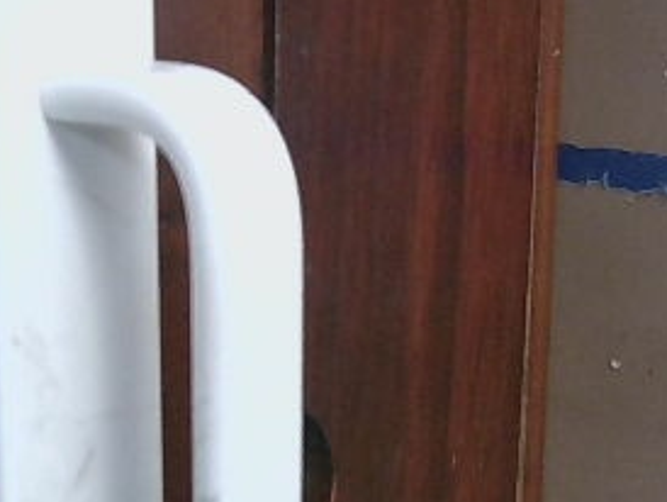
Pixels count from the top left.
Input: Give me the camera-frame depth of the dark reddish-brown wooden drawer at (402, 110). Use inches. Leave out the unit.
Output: 8.5
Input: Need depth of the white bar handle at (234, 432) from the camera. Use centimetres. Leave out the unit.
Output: 13.0
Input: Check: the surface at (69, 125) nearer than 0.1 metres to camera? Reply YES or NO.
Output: NO
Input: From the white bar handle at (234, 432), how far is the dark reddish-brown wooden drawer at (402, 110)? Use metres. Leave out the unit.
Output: 0.100
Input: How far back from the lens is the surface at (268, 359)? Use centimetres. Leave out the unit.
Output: 13.1
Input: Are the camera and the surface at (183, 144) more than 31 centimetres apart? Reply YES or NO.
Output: NO
